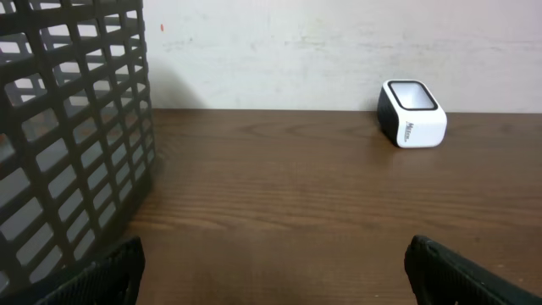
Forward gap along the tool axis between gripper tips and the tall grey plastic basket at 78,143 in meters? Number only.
0.129
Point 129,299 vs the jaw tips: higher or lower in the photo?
lower
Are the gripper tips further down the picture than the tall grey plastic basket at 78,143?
yes
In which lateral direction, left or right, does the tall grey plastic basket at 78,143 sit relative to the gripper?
left
